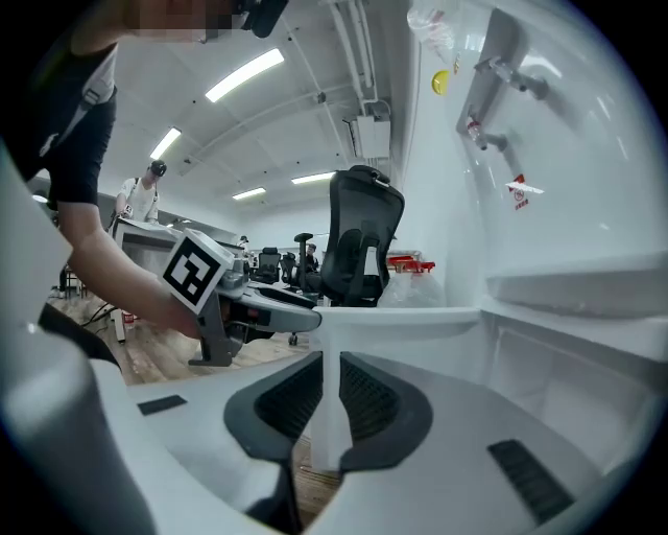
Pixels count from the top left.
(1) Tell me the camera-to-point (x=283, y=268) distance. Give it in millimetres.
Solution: 3726
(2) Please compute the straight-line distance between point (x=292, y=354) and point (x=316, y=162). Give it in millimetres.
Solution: 4087
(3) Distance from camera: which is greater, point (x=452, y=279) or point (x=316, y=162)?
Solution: point (x=316, y=162)
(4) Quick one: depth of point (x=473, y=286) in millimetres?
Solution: 593
